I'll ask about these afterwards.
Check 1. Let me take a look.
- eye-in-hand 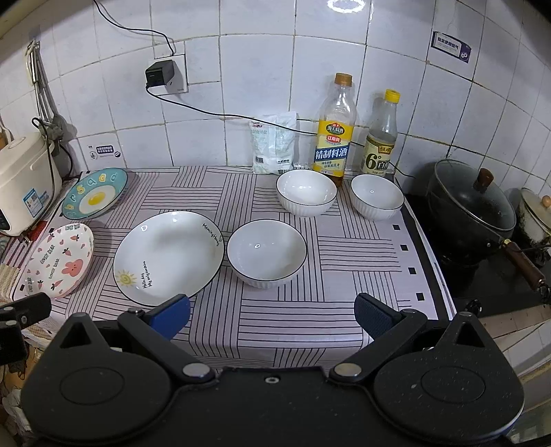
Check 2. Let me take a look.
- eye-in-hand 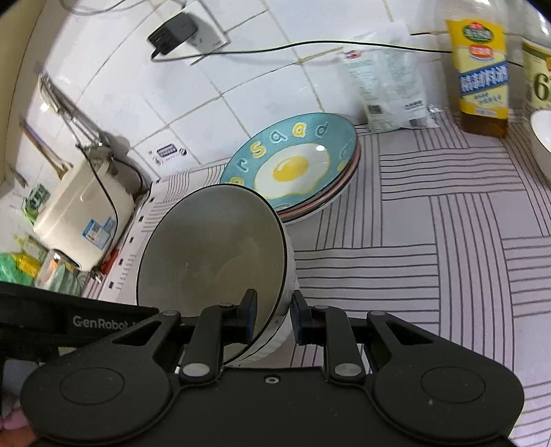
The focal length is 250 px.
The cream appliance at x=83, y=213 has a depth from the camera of 46.2cm.
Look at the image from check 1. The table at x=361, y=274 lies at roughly 42.2cm from the camera.
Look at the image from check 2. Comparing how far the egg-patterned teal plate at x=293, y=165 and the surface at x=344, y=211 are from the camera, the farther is the egg-patterned teal plate at x=293, y=165.
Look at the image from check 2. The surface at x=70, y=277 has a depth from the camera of 51.2cm.
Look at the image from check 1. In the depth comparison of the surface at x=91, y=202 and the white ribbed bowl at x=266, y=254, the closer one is the white ribbed bowl at x=266, y=254.
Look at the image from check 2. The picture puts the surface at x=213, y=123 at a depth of 44.5cm.
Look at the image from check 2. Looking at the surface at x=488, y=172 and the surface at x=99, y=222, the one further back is the surface at x=99, y=222.
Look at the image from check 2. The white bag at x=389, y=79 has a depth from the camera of 25.4cm.
